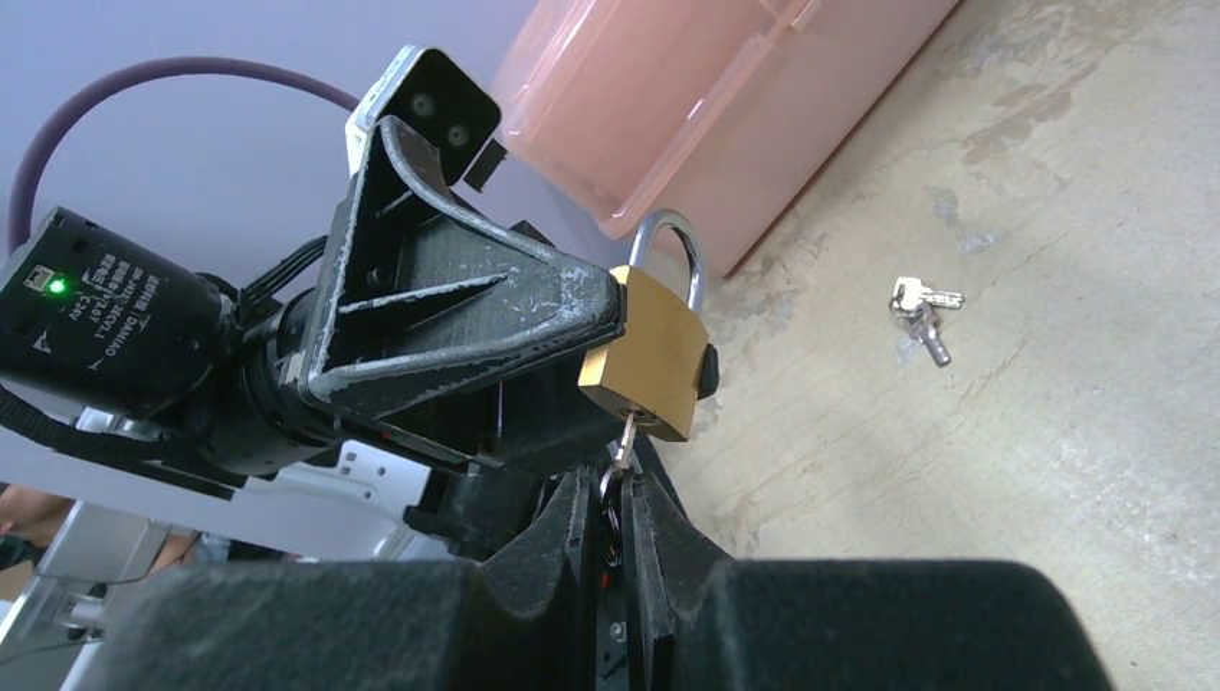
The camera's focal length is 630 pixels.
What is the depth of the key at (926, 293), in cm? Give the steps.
Real size: about 3.6 cm
Edge pixels: (894, 293), (960, 293)
Size in the image = 960 - 894 = 66 px
Distance from the camera = focal length * real size / size in the image = 630 * 3.6 / 66 = 34.4 cm
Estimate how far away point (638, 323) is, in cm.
14.3
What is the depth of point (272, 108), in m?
0.543
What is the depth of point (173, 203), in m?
0.565
